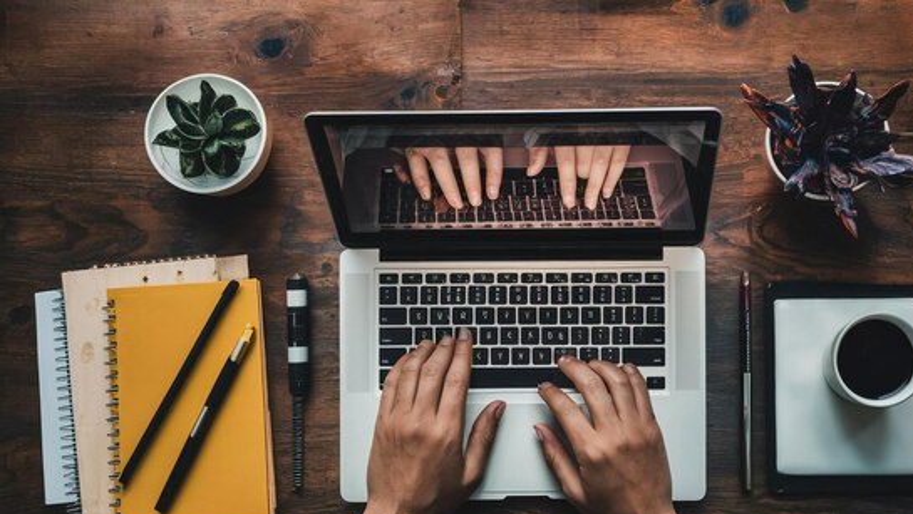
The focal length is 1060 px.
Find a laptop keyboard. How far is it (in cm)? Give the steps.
Pixel: (528, 320)
Edges: (381, 317), (665, 323)
Span in pixels = sqrt((665 - 381)^2 + (323 - 317)^2) = 284 px
True span ≈ 27.2 cm
Distance = focal length * true span / span in pixels = 1060 * 27.2 / 284 = 101.5 cm
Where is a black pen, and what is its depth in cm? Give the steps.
Pixel: (744, 375)
Edges: (744, 272), (746, 491)
Span in pixels = sqrt((746 - 744)^2 + (491 - 272)^2) = 219 px
True span ≈ 21.3 cm
Distance = focal length * true span / span in pixels = 1060 * 21.3 / 219 = 103.1 cm
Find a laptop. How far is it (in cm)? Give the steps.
Pixel: (523, 272)
Edges: (339, 238), (704, 302)
Span in pixels = sqrt((704 - 339)^2 + (302 - 238)^2) = 371 px
True span ≈ 35.3 cm
Distance = focal length * true span / span in pixels = 1060 * 35.3 / 371 = 100.9 cm
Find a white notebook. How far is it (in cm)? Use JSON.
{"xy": [56, 404], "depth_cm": 105.4}
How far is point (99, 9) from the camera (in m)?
1.066
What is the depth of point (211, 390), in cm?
102.3
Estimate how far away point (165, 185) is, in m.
1.064
